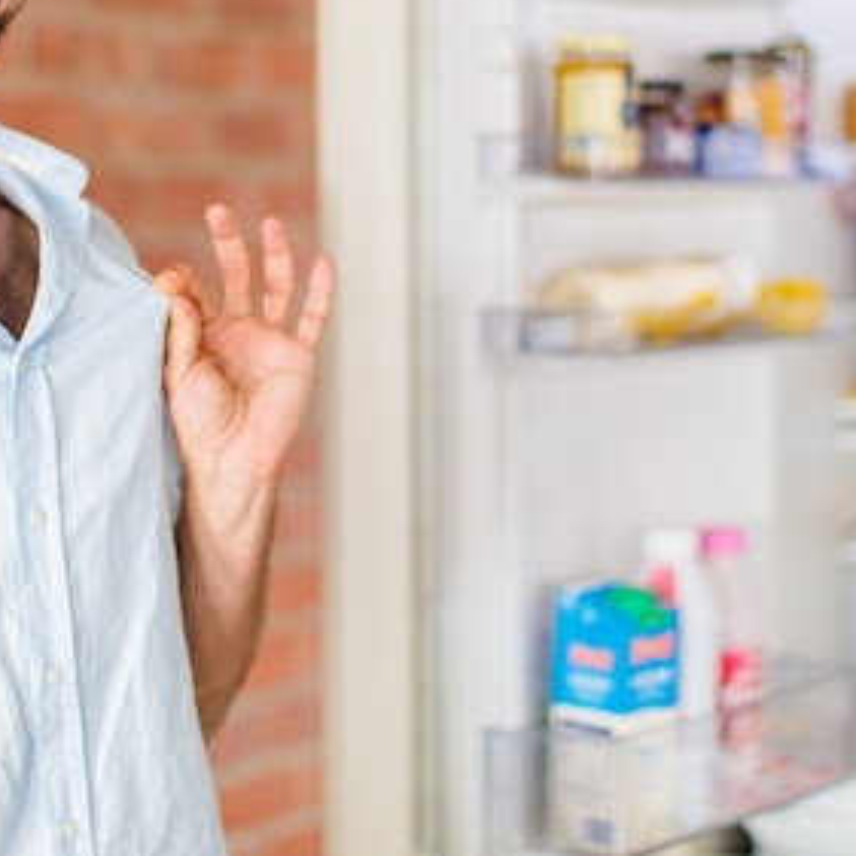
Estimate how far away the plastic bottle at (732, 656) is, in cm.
257.8
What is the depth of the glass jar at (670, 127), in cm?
248.2
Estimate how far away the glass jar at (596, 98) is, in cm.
240.0
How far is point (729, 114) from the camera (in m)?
2.605
